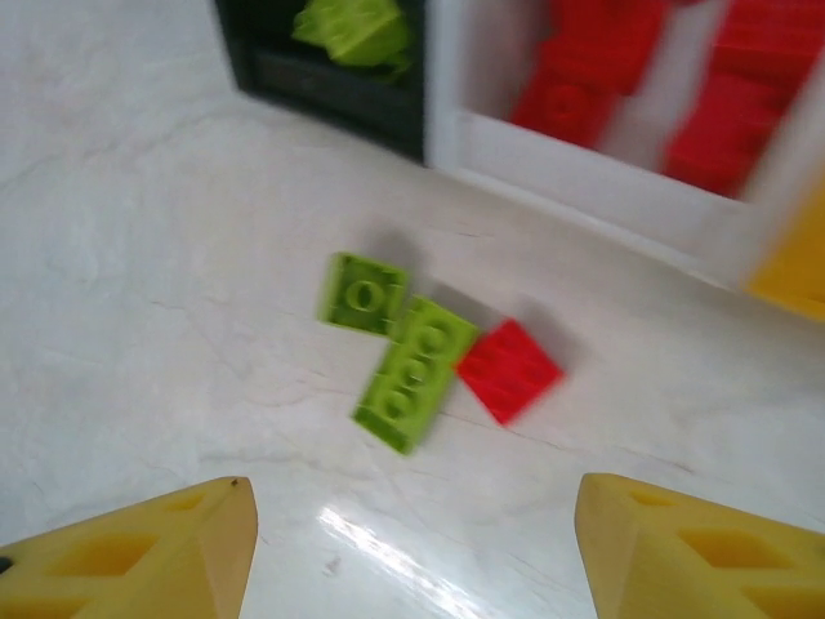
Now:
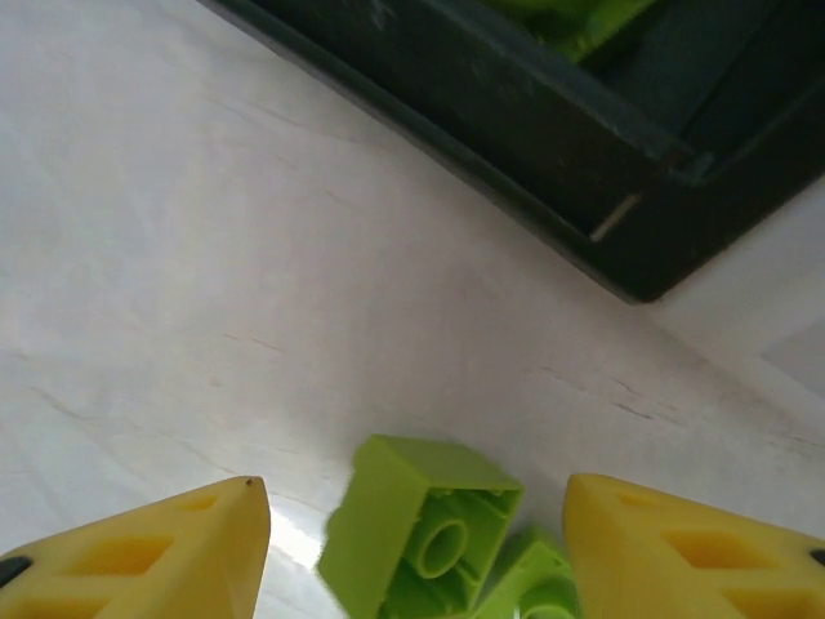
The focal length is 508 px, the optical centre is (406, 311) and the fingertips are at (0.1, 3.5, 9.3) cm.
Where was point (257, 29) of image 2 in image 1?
[278, 103]
